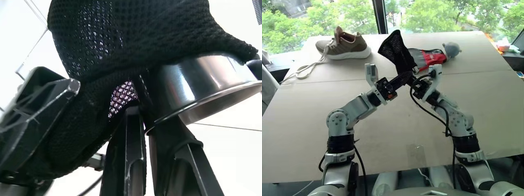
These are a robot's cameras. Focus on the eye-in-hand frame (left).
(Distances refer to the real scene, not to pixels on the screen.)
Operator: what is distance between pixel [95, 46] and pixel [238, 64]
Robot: 6.1 cm
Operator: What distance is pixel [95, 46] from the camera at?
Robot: 7.5 cm
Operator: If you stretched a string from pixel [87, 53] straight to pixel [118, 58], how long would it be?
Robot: 1.7 cm
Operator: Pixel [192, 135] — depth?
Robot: 6.3 cm
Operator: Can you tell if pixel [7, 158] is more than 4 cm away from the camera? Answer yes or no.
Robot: yes
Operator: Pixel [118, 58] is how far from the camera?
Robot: 6.9 cm
